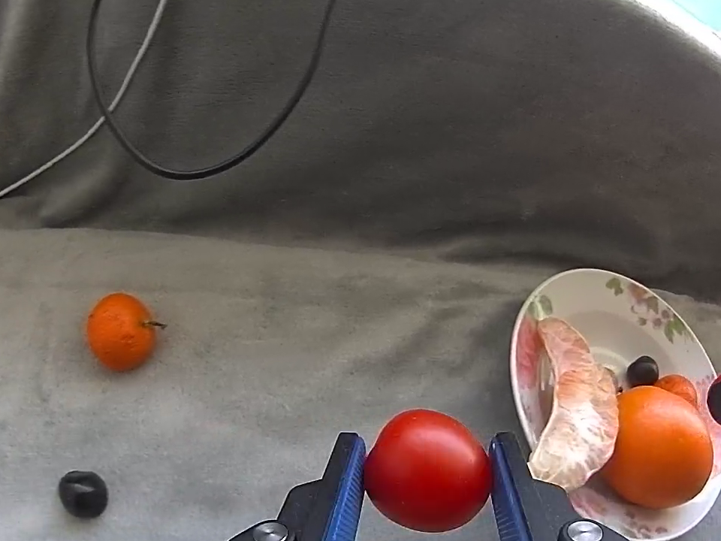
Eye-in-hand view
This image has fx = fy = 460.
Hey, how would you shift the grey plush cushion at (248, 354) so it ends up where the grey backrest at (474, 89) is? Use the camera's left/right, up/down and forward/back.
11.5 cm right, 13.8 cm up and 0.1 cm back.

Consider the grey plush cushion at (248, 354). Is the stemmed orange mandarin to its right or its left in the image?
Left.

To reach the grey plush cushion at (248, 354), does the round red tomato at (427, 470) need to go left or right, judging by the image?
Left.

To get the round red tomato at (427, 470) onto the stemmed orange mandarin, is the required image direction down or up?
Up.

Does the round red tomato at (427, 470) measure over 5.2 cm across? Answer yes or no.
No.

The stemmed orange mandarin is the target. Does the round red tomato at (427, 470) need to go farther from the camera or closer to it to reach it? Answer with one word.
Farther.

